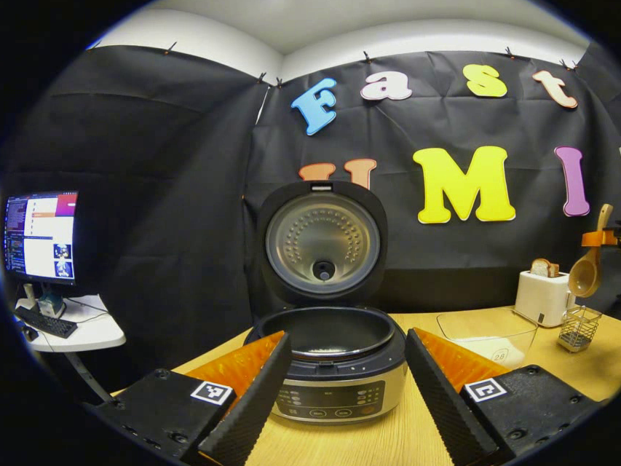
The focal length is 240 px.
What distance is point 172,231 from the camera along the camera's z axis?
79.2 cm

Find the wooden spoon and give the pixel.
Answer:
(585,273)

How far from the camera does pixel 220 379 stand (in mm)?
82

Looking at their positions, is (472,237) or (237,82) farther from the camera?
(237,82)

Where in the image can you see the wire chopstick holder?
(579, 328)

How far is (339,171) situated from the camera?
0.83 meters

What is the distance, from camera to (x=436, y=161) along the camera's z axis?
2.075 ft

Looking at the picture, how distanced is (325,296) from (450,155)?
63.0 centimetres

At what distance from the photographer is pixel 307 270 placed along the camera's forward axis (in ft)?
1.34

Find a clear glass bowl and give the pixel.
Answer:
(469,315)

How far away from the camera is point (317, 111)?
3.057 feet

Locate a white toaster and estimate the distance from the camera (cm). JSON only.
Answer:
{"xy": [541, 298], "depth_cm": 33.8}

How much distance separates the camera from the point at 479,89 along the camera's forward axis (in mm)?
527

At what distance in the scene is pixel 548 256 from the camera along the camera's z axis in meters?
0.42

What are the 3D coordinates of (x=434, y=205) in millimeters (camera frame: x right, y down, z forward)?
(383, -100, 636)

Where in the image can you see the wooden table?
(353,453)

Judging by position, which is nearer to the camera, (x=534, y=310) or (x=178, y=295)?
(x=534, y=310)

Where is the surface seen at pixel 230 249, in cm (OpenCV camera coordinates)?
(-35.7, 7.9, 97.6)

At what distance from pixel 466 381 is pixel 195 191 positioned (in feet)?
3.31

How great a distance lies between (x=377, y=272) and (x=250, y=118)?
43.51 inches

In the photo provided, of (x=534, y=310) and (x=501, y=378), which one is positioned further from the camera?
(x=534, y=310)

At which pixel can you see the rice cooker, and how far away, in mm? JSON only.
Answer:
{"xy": [335, 381], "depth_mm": 179}

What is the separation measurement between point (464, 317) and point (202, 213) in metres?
1.05
